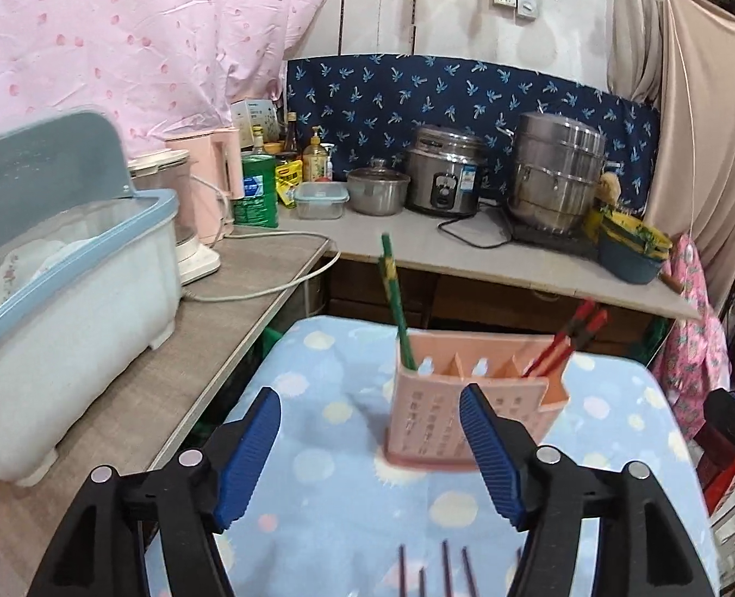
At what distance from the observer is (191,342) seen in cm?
39.9

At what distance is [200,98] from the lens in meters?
0.667

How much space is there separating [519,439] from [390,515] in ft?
0.889

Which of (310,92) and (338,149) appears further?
(338,149)

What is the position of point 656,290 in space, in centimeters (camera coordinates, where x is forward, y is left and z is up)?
(69.9, -83.6, 2.6)

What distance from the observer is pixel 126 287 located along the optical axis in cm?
28.5

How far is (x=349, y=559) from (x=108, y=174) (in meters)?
0.567

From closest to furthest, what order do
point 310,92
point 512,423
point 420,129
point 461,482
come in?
point 512,423 < point 461,482 < point 420,129 < point 310,92

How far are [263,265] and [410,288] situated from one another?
0.409 metres

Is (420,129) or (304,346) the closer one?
(304,346)

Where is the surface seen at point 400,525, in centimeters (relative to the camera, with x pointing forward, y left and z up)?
(27.5, -3.2, -22.4)

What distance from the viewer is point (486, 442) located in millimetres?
90

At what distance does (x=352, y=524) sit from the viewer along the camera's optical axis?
0.274 meters

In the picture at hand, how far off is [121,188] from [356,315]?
0.683 meters

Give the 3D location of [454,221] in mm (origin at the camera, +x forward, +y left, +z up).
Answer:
(940, -254, 226)

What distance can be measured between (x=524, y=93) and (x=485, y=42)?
27.2 cm

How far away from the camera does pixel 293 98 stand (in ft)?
3.613

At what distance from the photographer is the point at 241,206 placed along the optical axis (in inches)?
28.83

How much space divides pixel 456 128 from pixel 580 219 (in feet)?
1.760

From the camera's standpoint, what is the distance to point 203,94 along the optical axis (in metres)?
0.667

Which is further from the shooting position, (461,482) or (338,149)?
(338,149)

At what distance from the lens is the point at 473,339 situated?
31.4 cm

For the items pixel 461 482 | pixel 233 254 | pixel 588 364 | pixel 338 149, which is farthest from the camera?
pixel 338 149
